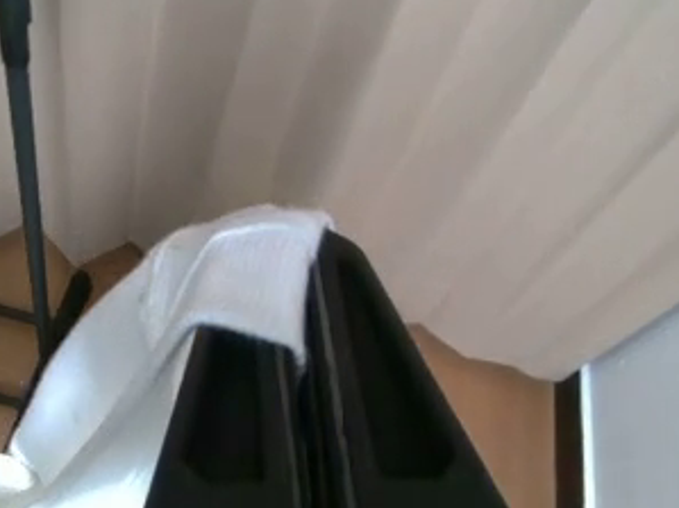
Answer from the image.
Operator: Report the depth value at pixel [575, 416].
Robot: 1.477 m
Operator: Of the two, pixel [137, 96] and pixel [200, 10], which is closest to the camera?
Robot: pixel [200, 10]
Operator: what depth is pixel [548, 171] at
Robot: 1.069 m
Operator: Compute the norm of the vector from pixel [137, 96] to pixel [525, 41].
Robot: 0.553 m
